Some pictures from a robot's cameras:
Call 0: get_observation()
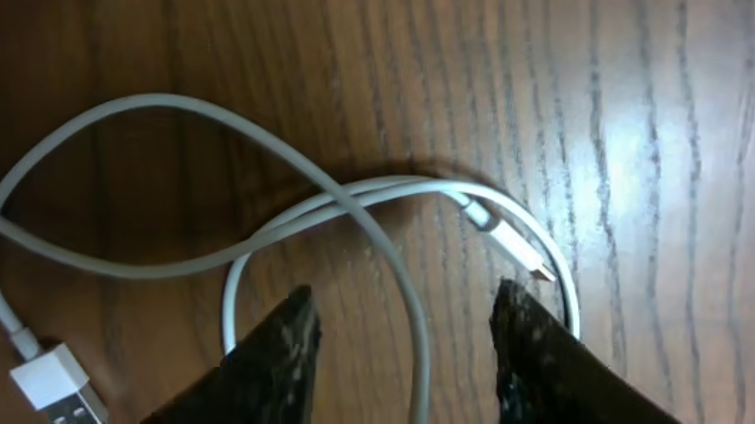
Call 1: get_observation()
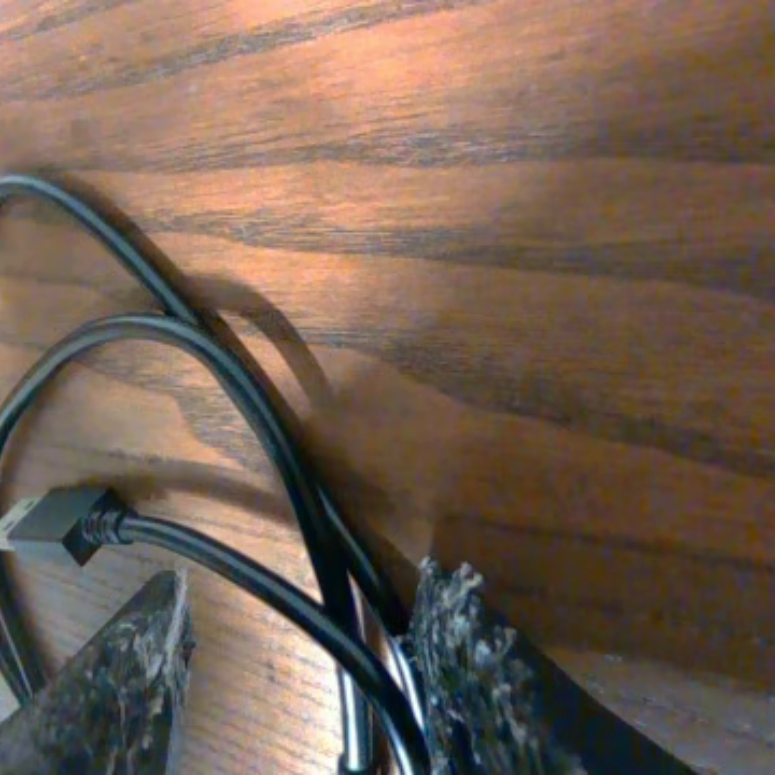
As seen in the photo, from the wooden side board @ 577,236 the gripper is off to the left.
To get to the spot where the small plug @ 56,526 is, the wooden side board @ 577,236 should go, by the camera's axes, 7.5 centimeters to the left, 4.2 centimeters down and 5.6 centimeters forward.
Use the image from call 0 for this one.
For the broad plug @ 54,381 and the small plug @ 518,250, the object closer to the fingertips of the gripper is the small plug.
